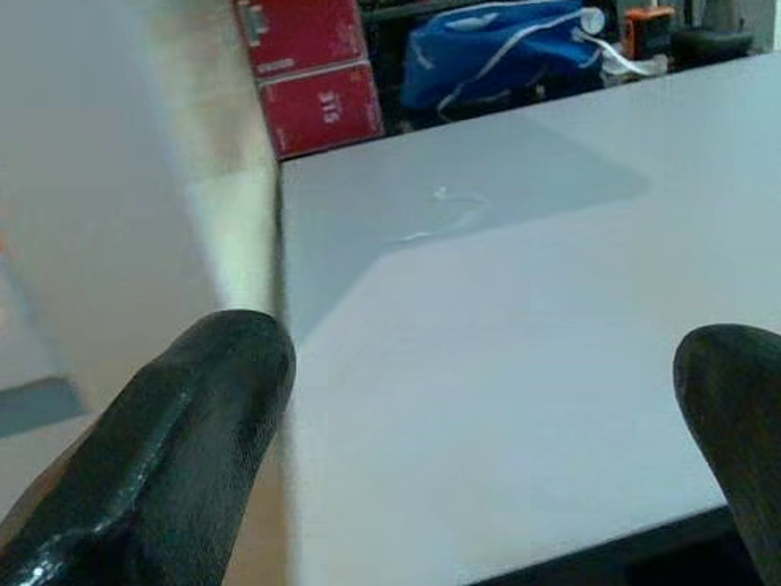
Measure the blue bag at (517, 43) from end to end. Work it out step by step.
Actual span: about 26.8 cm
Edges: (405, 71), (579, 29)
Span in the image = sqrt((579 - 405)^2 + (71 - 29)^2) = 179 px
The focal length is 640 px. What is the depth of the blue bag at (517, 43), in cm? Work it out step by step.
Distance = focal length * actual span / span in the image = 640 * 26.8 / 179 = 95.8 cm
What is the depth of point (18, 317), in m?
0.313
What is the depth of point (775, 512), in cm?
7.9
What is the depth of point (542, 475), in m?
0.264
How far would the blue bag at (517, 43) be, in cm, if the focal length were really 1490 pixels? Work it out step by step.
Distance = focal length * actual span / span in the image = 1490 * 26.8 / 179 = 223.1 cm
